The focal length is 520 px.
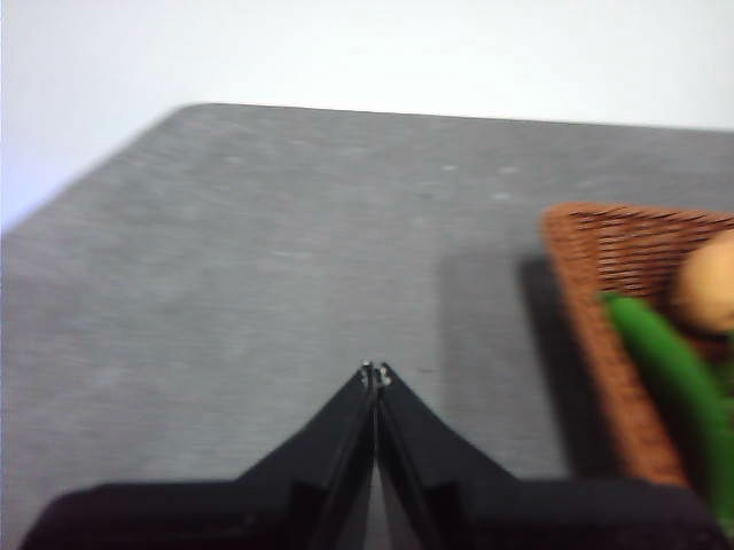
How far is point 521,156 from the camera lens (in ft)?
2.027

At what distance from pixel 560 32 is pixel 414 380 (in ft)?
1.888

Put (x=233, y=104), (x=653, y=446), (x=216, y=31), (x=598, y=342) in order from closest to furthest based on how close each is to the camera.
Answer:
(x=653, y=446)
(x=598, y=342)
(x=216, y=31)
(x=233, y=104)

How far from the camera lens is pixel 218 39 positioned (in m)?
0.695

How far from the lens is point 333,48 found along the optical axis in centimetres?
69.7

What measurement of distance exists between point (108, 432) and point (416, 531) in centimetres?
23.2

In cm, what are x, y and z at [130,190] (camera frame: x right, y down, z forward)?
(-23.1, -8.0, 49.2)

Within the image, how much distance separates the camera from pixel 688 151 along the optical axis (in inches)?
25.78

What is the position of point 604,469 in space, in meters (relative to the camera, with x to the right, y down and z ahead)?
(0.113, 0.095, 0.258)

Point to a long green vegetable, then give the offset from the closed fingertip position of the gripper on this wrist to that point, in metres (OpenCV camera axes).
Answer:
[671,366], offset (0.147, 0.016, 0.138)

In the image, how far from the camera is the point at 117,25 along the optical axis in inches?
27.20

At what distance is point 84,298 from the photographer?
352 mm

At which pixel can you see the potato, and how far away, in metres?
(707, 281), 0.302 metres

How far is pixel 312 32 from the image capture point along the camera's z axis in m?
0.687

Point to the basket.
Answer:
(598, 298)

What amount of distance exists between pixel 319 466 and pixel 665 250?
1.151ft

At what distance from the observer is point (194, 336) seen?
0.324 m

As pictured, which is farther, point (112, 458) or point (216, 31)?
point (216, 31)

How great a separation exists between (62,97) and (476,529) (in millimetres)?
876

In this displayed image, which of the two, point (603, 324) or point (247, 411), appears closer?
point (603, 324)
